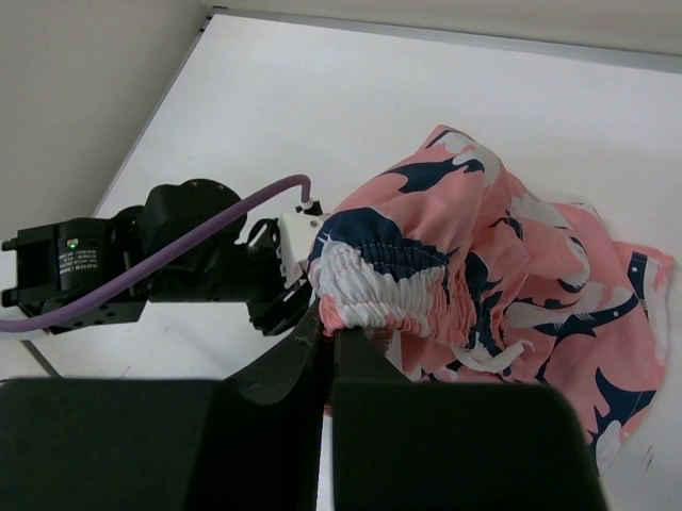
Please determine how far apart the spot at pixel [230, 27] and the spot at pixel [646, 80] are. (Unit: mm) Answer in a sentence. The spot at pixel [646, 80] lies at a distance from the spot at pixel [230, 27] of about 676 millimetres.
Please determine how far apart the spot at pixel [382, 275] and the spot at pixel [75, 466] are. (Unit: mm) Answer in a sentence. The spot at pixel [75, 466] lies at a distance from the spot at pixel [382, 275] of about 102 millimetres.
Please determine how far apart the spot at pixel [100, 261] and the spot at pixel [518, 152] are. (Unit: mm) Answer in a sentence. The spot at pixel [518, 152] lies at a distance from the spot at pixel [100, 261] of about 434 millimetres.
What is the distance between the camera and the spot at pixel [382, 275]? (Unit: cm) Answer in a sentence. Seen from the camera, the spot at pixel [382, 275] lies at a depth of 12.7 centimetres.
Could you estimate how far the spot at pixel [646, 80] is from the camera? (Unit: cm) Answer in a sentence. In this image, the depth of the spot at pixel [646, 80] is roughly 44.8 centimetres.
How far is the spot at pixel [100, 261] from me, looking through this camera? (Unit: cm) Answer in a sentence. The spot at pixel [100, 261] appears at a camera distance of 30.7 centimetres.
